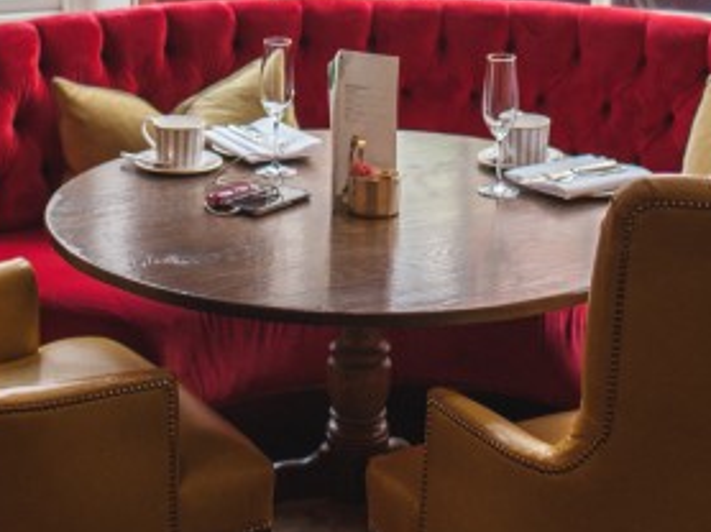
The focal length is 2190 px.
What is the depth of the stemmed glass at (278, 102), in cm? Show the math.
Endpoints: (276, 37), (276, 168)
True size ≈ 23.5 cm
Apparent size = 168 − 37 = 131 px
Distance = focal length × true size / apparent size = 2190 × 23.5 / 131 = 392.9 cm
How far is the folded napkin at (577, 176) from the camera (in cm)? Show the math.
Endpoints: (508, 184), (649, 174)
True size ≈ 25.3 cm
Apparent size = √((649 − 508)² + (184 − 174)²) = 141 px
Distance = focal length × true size / apparent size = 2190 × 25.3 / 141 = 393.0 cm
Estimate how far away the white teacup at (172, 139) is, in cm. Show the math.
Endpoints: (146, 139), (204, 139)
True size ≈ 10.6 cm
Apparent size = 204 − 146 = 58 px
Distance = focal length × true size / apparent size = 2190 × 10.6 / 58 = 400.2 cm
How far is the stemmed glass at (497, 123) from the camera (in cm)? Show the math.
Endpoints: (500, 52), (499, 197)
True size ≈ 24.9 cm
Apparent size = √((500 − 499)² + (197 − 52)²) = 145 px
Distance = focal length × true size / apparent size = 2190 × 24.9 / 145 = 376.1 cm
